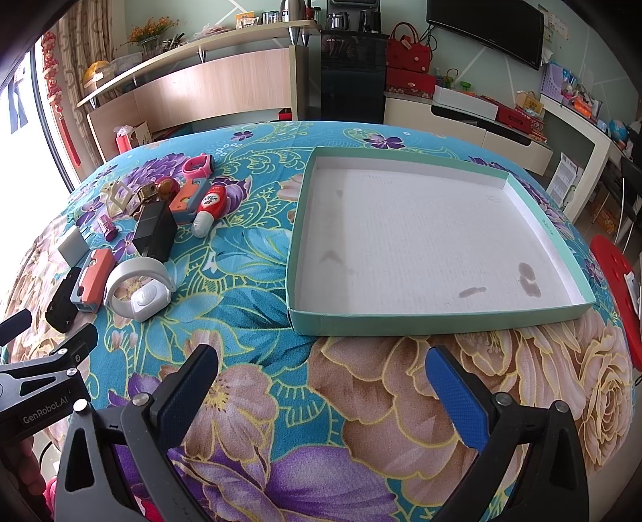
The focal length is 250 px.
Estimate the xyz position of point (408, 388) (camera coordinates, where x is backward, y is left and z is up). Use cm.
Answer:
(-13.3, -5.5, -6.9)

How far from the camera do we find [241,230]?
8.94 inches

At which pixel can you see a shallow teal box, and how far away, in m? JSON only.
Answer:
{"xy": [425, 321], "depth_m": 0.136}

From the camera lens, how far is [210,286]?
18.4 cm

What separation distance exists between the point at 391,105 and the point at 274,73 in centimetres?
67.6

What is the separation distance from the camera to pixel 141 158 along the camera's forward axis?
386 mm

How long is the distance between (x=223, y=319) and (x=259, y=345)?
0.114 ft

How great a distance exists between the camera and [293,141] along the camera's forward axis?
1.138 feet

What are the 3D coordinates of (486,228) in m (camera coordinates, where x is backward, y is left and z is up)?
(-0.222, -0.183, 0.052)

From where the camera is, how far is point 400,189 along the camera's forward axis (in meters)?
0.264

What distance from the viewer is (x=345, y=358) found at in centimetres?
14.8

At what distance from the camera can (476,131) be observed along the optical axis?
1043mm

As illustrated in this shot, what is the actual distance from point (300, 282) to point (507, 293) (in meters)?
0.179

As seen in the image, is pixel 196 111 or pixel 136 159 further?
pixel 196 111

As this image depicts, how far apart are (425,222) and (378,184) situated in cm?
8.0

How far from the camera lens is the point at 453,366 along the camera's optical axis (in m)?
0.084

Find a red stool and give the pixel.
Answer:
[618, 276]

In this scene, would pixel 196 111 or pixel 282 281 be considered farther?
pixel 196 111

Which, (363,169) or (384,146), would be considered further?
(384,146)
